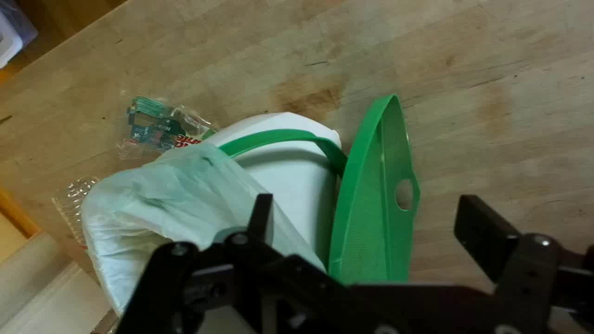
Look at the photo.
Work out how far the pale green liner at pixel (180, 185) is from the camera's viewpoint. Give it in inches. 7.8 inches
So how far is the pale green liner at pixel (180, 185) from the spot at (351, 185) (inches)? 4.1 inches
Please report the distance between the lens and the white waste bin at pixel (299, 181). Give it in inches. 10.7 inches
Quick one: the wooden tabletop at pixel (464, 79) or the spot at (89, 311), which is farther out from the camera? The spot at (89, 311)
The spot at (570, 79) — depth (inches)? 11.7 inches
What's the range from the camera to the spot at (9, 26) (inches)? 54.3 inches
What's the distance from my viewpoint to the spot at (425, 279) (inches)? 18.6 inches
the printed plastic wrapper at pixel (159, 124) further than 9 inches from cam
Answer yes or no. Yes
